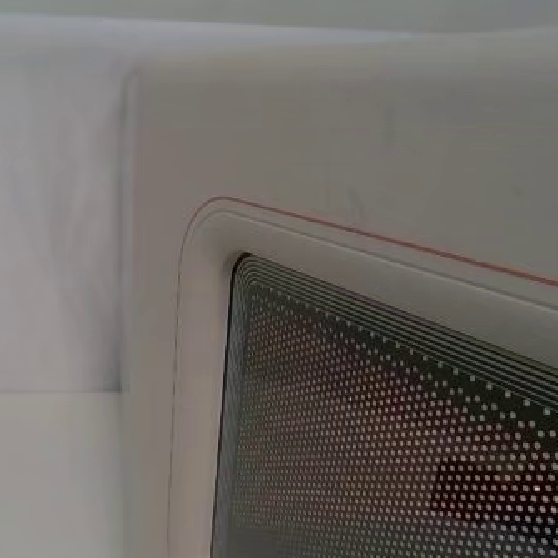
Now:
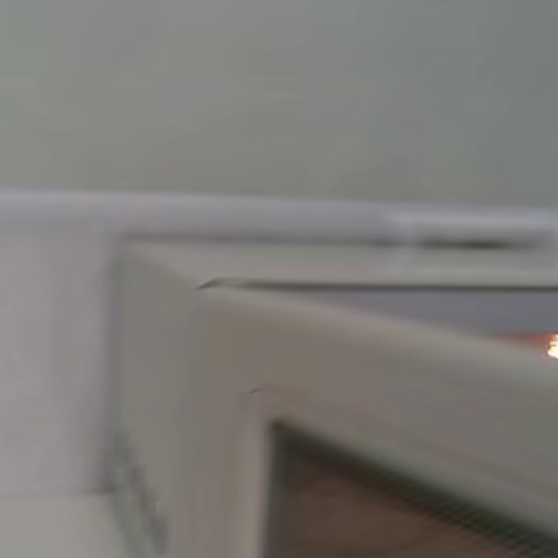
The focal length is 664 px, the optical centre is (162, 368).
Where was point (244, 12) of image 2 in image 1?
out of view
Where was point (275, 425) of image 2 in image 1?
[238, 258]
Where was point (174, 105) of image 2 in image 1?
out of view
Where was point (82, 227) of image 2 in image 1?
[81, 59]
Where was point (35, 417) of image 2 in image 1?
[29, 299]
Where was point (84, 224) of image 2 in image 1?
[83, 55]
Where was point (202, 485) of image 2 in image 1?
[148, 357]
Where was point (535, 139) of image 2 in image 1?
out of view
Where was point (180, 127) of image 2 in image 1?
out of view
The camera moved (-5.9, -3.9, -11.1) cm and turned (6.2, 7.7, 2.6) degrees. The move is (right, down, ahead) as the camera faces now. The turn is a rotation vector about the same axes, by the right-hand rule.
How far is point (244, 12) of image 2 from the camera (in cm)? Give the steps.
Same point in image 1: out of view, so can't triangulate
Depth ~ 69.6 cm
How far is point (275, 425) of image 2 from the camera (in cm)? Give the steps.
Same point in image 1: (238, 258)
Lens distortion: small
Corrected for the turn = (238, 258) rotated by (-6.2, -7.7, -2.6) degrees = (145, 330)
Parallax in x = 145 - 275 = -130 px
Pixels from centre = 145 - 162 = -17 px
Depth = (focal length * move right - pixels from centre * move ahead) / parallax = (664 * (-5.9) - (-17) * (-11.1)) / (-130) = (-3917.6 - 188.7) / (-130) = -4106.3 / (-130) = 31.6 cm
